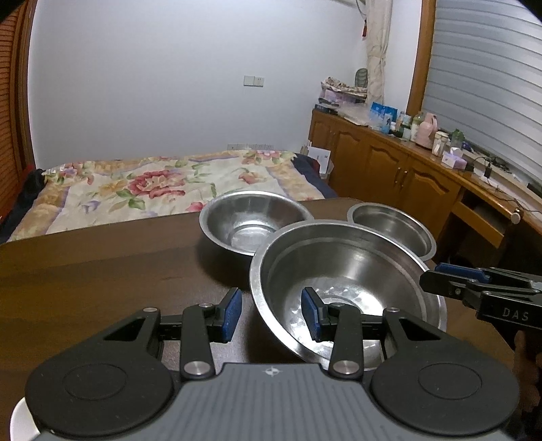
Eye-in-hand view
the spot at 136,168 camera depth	106 centimetres
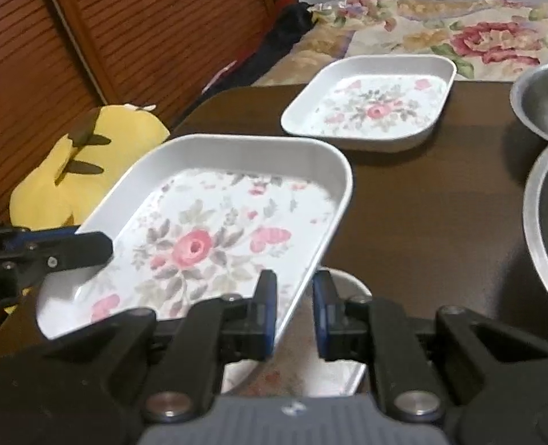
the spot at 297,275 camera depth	15 centimetres
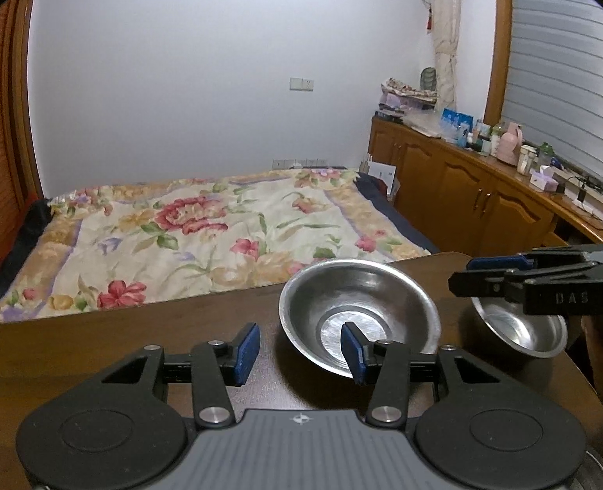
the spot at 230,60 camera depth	151 centimetres
